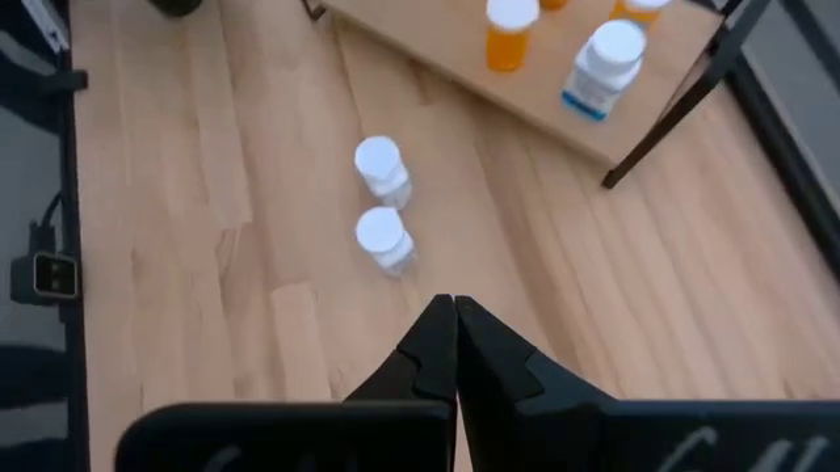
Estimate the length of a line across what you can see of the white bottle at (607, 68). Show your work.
Real size ≈ 4.9 cm
Endpoints: (580, 50), (630, 84)
Size in the image = √((630 − 580)² + (84 − 50)²) = 60 px
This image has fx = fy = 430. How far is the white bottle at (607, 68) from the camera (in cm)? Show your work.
Distance = focal length × real size ÷ size in the image = 430 × 4.9 ÷ 60 = 35.1 cm
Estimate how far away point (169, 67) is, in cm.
52.0
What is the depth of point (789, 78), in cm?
43.7
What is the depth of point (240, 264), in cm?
44.5
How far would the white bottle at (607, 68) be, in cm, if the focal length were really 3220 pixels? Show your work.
Distance = focal length × real size ÷ size in the image = 3220 × 4.9 ÷ 60 = 263.0 cm
